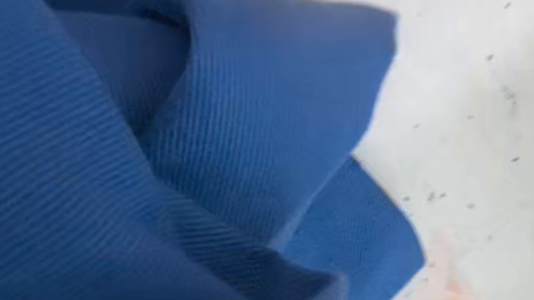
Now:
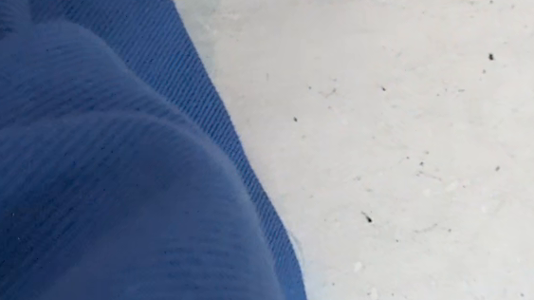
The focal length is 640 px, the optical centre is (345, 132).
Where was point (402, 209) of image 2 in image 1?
out of view
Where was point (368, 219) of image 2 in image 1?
out of view
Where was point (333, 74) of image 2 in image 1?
out of view
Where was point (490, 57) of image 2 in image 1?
out of view
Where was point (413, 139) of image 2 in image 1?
out of view
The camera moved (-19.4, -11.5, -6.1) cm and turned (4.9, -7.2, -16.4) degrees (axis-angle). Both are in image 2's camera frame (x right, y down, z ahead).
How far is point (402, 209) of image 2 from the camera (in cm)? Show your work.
Same point in image 1: out of view, so can't triangulate
Estimated depth ≈ 21.8 cm
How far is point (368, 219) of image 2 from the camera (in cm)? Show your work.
Same point in image 1: out of view, so can't triangulate
Estimated depth ≈ 21.4 cm
